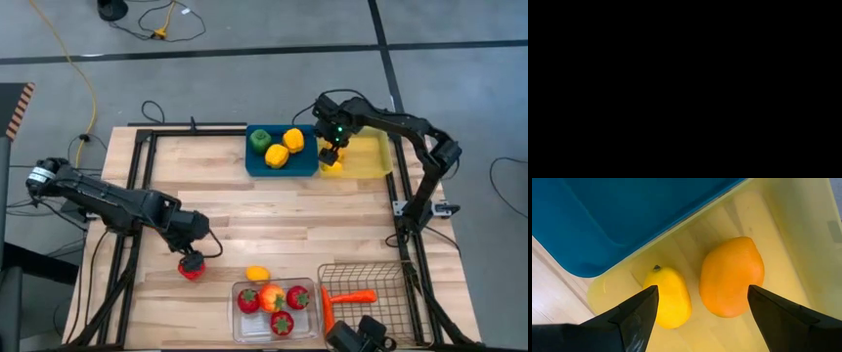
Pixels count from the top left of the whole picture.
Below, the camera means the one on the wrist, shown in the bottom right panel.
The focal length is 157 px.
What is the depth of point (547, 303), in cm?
18.1
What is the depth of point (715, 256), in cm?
13.4
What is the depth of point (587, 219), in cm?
15.4
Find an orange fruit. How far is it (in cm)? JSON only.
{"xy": [730, 276], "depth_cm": 12.4}
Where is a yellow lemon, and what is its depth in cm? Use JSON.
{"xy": [668, 295], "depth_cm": 14.2}
